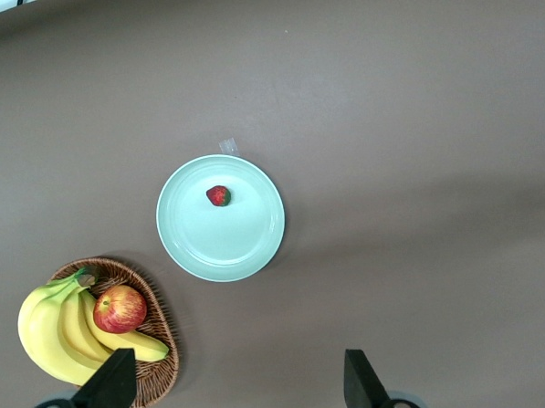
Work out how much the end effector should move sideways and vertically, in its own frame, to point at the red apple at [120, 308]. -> left 207 mm, down 99 mm
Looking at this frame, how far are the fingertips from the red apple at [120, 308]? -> 427 mm
